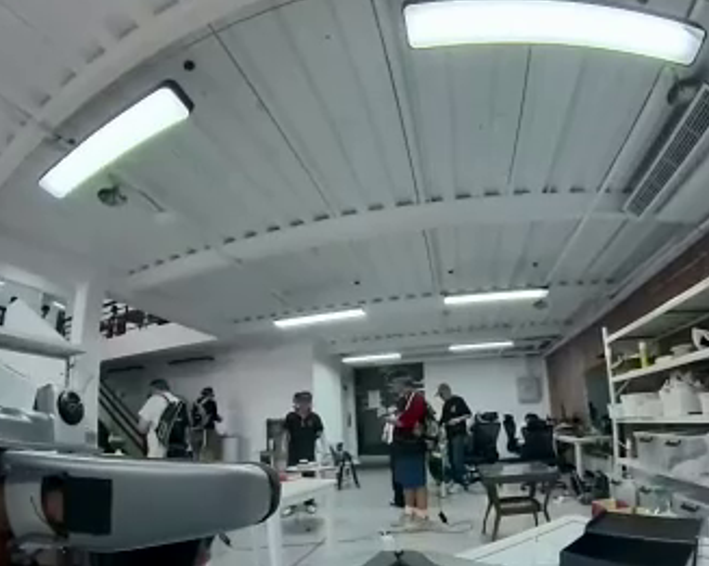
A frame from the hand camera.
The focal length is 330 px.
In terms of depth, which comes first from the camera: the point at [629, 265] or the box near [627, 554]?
box near [627, 554]
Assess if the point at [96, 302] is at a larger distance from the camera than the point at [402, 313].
no
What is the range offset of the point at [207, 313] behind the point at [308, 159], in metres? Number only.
2.51
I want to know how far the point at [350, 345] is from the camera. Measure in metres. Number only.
5.73
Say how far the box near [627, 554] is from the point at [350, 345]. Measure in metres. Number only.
5.43
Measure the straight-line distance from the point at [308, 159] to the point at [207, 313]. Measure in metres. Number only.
3.40
